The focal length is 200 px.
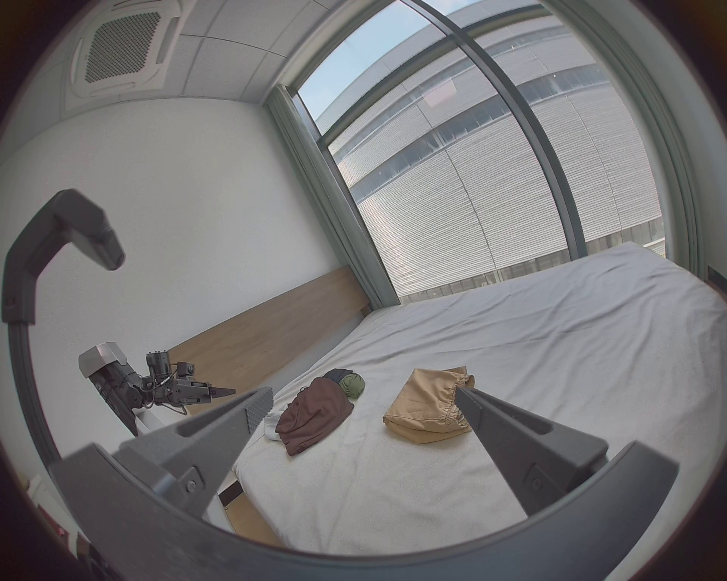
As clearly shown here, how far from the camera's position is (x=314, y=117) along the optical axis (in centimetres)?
152.5

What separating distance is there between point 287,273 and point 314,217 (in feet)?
2.102

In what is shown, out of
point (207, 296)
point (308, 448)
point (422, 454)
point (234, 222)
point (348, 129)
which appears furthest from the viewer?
point (348, 129)

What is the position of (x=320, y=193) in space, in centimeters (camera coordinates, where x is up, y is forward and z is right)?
(82.4, 155.1, -35.8)

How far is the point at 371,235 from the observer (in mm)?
1645

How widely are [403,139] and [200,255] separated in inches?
61.31

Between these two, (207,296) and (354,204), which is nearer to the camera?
(207,296)

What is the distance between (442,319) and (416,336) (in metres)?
0.176

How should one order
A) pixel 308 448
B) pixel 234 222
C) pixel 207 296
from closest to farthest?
pixel 308 448 < pixel 207 296 < pixel 234 222

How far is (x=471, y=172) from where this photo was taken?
1.062 metres

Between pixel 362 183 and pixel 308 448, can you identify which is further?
pixel 362 183

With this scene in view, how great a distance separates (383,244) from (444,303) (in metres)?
0.721

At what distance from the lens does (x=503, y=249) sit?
3.667ft

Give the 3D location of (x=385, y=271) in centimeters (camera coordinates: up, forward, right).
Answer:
(16.3, 165.2, 18.9)

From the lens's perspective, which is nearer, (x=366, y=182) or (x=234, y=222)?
(x=234, y=222)

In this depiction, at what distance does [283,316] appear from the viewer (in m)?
1.178

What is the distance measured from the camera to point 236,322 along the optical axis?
0.962 m

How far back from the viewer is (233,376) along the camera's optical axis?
85.7cm

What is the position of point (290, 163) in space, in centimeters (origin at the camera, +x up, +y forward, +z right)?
(122.3, 161.8, -69.5)

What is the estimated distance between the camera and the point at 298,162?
154.1cm

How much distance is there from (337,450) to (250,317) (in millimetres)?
855

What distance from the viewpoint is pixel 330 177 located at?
148.1 centimetres

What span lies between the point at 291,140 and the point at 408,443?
2221 millimetres
